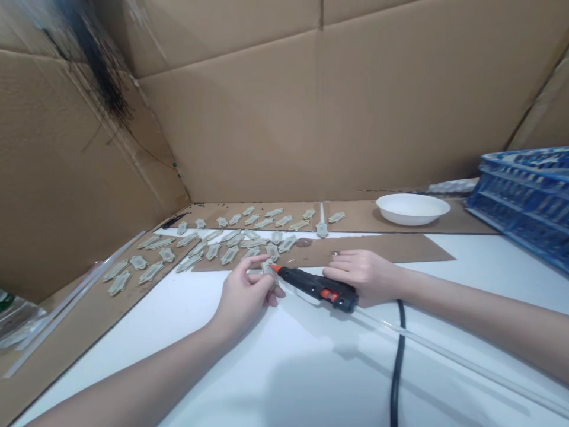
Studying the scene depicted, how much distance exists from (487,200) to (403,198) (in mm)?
139

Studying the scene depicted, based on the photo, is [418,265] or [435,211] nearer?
[418,265]

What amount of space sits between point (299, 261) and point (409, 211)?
0.25 m

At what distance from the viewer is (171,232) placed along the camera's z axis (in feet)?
1.53

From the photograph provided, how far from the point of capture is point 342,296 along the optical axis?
0.21 m

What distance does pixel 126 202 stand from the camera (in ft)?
1.34

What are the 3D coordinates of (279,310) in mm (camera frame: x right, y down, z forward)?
(-8, 173, 252)

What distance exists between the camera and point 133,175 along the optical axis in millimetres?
416

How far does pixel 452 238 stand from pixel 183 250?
520 mm

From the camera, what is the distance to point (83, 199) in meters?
0.32

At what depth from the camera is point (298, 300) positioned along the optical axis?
267 millimetres

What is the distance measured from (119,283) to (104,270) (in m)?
0.07

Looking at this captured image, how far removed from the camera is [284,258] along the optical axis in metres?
0.34

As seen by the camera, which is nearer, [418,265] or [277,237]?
[418,265]

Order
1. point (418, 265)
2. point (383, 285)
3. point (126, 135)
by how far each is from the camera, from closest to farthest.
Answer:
point (383, 285) → point (418, 265) → point (126, 135)

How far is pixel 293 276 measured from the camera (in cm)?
24.6

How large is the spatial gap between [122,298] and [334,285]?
33.3 centimetres

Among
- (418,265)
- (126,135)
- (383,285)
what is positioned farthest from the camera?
(126,135)

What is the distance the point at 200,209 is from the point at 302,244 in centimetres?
38.4

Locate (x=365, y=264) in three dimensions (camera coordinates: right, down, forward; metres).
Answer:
(0.094, 0.079, 0.234)

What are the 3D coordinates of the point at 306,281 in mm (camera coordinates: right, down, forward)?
(25, 110, 234)

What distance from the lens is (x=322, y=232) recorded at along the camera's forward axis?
0.41 meters

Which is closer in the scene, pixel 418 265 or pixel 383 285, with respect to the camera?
pixel 383 285
